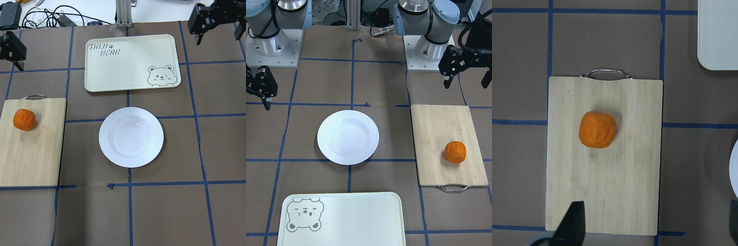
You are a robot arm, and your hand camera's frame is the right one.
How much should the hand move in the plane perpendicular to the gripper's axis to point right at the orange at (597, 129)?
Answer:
Left: 3.3 inches / up: 0.6 inches
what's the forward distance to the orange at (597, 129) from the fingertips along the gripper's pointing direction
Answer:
About 11.2 inches
